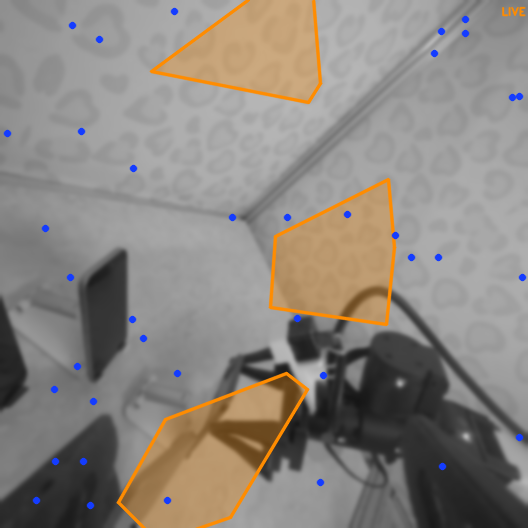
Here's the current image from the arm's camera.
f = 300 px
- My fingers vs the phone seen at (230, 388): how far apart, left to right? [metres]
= left 0.032
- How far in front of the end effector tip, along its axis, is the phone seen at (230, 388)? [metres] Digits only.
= 0.165
